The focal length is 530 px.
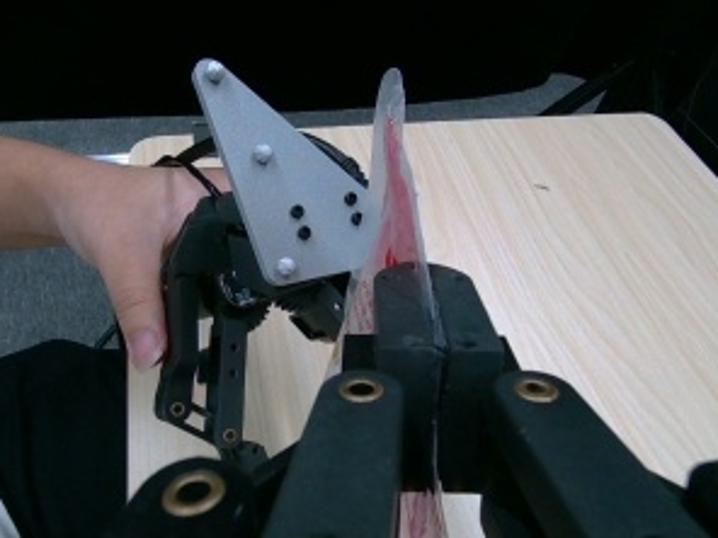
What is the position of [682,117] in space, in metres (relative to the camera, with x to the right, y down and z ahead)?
(0.882, -0.413, 1.407)

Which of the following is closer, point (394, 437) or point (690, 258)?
point (394, 437)

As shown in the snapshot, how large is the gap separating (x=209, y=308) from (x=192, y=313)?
0.41 inches

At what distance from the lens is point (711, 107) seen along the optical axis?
1359 millimetres

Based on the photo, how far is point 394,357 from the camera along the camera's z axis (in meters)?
0.078

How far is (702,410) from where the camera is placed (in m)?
0.379

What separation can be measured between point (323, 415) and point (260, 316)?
15.3cm

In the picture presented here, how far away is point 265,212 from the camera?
0.174 metres

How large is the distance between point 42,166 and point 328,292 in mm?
144

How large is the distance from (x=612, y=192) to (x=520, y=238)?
133 millimetres

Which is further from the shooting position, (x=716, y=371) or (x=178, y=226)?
(x=716, y=371)

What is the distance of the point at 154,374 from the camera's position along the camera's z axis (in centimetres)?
34.9

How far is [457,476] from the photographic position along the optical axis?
81 millimetres

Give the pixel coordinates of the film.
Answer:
[425, 284]

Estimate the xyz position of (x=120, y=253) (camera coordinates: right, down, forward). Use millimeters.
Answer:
(-93, -6, 207)

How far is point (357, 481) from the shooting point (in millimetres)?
55

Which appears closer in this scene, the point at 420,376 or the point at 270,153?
the point at 420,376

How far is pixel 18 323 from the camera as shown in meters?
1.031
